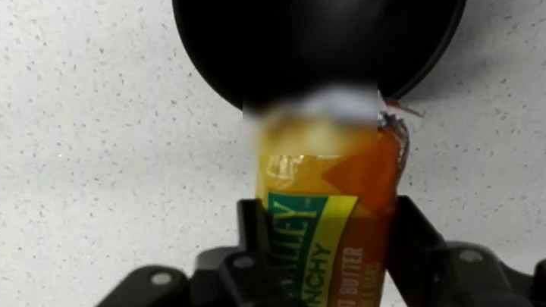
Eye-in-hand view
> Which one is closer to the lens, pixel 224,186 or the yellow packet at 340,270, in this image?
The yellow packet at 340,270, by the look of it.
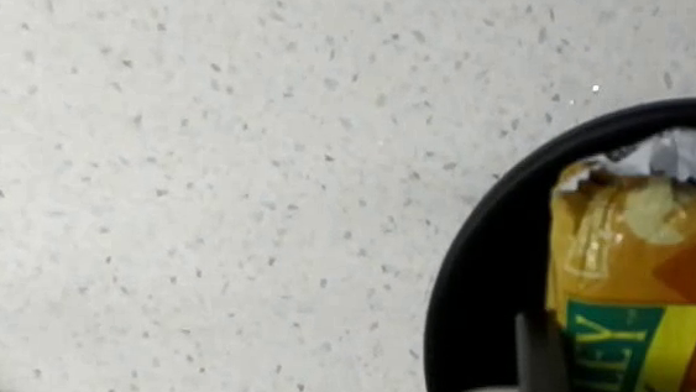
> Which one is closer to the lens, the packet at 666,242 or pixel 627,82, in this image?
The packet at 666,242, by the look of it.
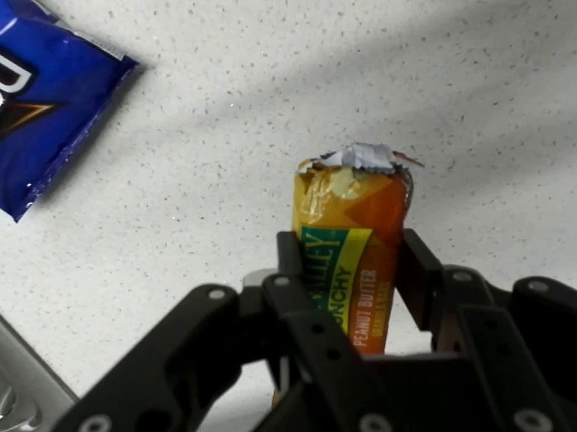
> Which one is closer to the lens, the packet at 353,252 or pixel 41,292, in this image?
The packet at 353,252, by the look of it.
